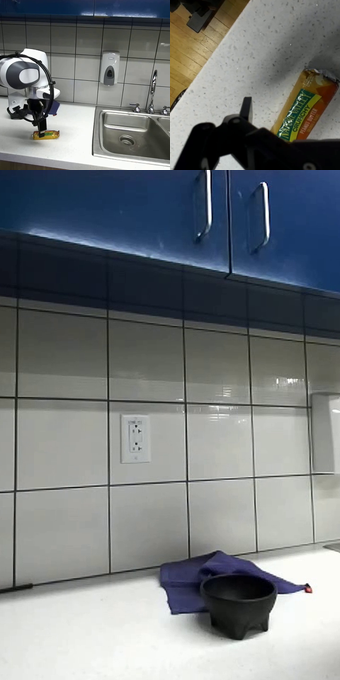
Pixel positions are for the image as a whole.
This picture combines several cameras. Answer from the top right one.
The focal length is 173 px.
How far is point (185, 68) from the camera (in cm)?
105.8
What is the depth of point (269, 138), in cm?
9.1
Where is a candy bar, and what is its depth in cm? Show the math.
Position in the image: (302, 110)
Opposite edges: (289, 95), (321, 114)
Apparent size = √((321 − 289)² + (114 − 95)²) = 37 px
Real size ≈ 4.1 cm
Depth = focal length × real size ÷ apparent size = 173 × 4.1 ÷ 37 = 19.2 cm
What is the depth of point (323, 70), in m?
0.186
